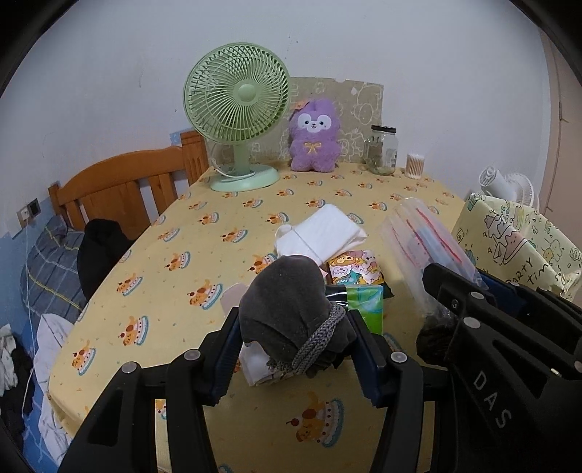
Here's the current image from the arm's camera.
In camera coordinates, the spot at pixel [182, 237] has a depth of 12.3 inches.
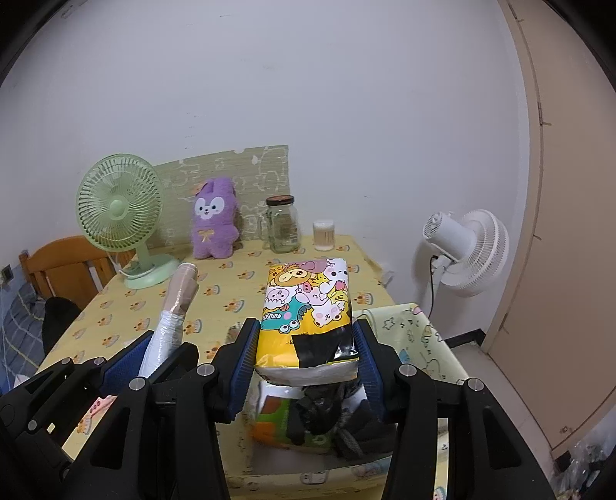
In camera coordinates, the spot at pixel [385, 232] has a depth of 29.5 inches.
